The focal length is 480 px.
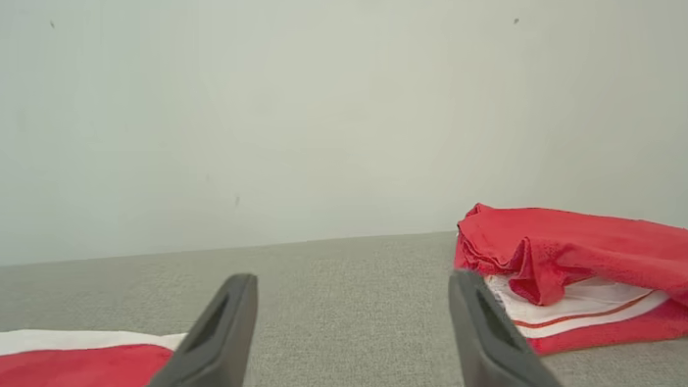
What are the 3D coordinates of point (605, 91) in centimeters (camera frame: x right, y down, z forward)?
(34.5, -13.4, 63.5)

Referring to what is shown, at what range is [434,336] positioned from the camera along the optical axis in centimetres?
31.6

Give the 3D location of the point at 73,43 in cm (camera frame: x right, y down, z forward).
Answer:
(-34.1, -18.7, 65.0)

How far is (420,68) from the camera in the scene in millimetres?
639

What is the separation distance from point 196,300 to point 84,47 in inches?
16.72

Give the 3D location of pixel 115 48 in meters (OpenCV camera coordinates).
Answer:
(-0.288, -0.180, 0.649)

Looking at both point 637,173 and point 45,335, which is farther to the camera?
point 637,173

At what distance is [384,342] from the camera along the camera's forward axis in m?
0.31

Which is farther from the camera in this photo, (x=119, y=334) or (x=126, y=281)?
(x=126, y=281)

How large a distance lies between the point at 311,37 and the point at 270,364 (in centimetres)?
45.2

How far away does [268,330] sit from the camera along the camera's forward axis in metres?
0.34

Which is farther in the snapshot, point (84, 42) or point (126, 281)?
point (84, 42)

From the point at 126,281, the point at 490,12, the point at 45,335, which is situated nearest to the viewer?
the point at 45,335

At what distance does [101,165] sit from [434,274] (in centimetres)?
51.5

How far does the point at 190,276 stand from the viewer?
44.0 centimetres

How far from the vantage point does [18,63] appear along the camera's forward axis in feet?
2.16

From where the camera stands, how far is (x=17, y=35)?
2.134 ft

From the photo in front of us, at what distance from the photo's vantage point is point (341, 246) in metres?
0.49

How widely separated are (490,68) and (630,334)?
0.42 meters

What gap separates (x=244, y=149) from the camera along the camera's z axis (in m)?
0.68

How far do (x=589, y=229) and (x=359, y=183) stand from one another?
1.108ft

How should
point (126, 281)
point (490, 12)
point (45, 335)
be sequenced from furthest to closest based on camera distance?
point (490, 12) → point (126, 281) → point (45, 335)

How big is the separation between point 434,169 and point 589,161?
216mm
